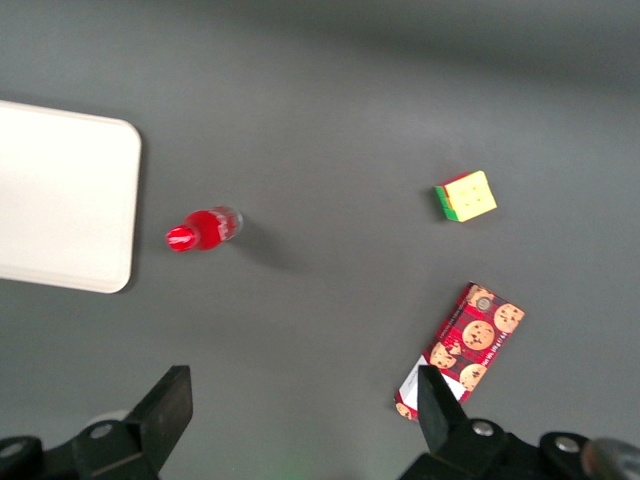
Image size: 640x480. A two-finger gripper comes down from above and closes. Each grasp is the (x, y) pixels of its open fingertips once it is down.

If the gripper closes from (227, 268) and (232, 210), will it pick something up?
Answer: No

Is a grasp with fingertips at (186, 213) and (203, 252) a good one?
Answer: Yes

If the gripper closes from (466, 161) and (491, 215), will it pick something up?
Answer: Yes

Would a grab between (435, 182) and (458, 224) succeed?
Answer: Yes

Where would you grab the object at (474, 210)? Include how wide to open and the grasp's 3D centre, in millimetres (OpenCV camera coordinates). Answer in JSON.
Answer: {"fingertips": [[457, 170], [468, 220]], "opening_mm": 77, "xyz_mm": [205, -66, 571]}

